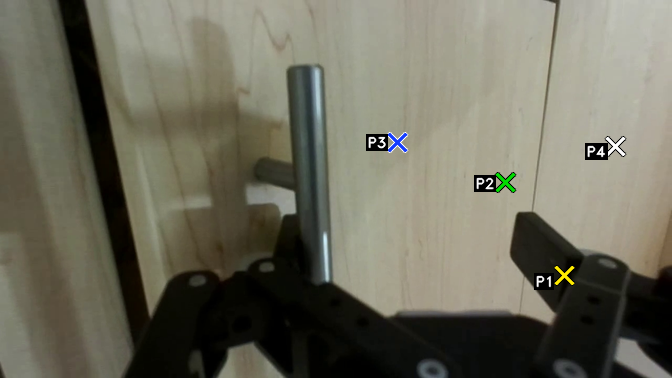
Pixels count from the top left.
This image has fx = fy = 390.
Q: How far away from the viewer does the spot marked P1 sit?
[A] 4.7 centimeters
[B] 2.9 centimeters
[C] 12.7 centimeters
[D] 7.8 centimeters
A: [C] 12.7 centimeters
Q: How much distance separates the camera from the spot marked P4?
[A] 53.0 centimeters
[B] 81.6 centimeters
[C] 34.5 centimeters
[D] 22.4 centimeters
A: [A] 53.0 centimeters
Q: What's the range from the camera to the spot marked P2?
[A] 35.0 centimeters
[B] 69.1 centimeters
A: [A] 35.0 centimeters
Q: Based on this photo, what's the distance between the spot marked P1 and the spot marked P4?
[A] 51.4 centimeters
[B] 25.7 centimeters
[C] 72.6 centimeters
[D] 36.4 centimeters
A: [A] 51.4 centimeters
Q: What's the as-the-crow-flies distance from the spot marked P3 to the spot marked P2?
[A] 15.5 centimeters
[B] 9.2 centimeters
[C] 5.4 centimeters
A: [A] 15.5 centimeters
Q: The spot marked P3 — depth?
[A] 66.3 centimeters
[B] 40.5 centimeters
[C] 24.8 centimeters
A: [C] 24.8 centimeters
